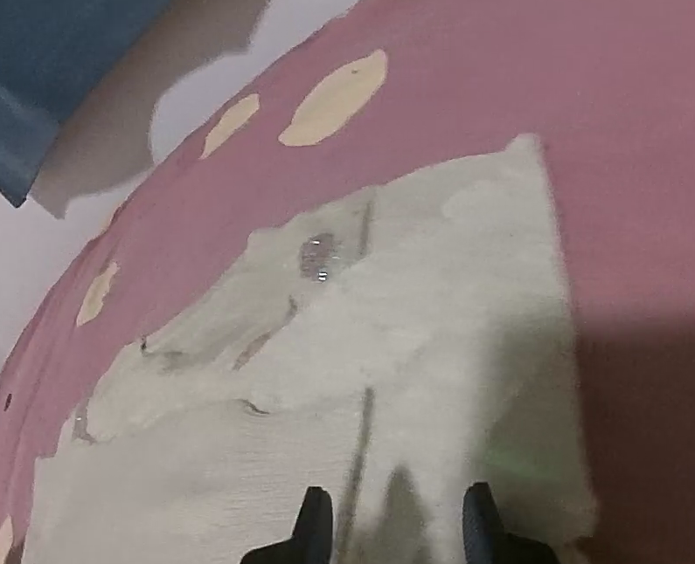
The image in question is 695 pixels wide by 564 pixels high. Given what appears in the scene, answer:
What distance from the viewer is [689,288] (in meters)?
0.131

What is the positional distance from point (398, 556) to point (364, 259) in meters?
0.134

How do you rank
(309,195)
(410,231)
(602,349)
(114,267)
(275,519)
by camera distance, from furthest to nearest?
1. (114,267)
2. (309,195)
3. (410,231)
4. (275,519)
5. (602,349)

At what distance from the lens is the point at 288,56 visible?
0.617 metres

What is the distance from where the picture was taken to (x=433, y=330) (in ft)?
0.600

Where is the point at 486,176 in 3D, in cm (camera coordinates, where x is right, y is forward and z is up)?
(5.7, 21.6, 4.5)

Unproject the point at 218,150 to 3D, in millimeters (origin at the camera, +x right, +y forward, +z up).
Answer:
(-139, 554, 144)

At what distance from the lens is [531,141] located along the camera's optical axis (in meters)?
0.209

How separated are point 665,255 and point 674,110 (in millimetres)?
73

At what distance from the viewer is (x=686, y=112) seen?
0.552ft

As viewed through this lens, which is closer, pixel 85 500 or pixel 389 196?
pixel 389 196

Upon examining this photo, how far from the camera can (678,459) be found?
0.107 metres

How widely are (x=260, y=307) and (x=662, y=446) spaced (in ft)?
0.723

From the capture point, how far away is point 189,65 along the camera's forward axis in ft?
2.316

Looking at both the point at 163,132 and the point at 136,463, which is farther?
the point at 163,132

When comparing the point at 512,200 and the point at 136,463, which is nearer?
the point at 512,200

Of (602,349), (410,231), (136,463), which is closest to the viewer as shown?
(602,349)

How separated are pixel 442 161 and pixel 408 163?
0.97 inches

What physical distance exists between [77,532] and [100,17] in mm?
571

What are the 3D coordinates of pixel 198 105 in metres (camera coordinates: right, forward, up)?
(-0.224, 0.752, 0.270)

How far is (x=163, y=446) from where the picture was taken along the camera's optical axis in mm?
274

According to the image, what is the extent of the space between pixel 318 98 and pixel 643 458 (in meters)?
0.395

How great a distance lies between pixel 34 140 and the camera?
2.182 ft
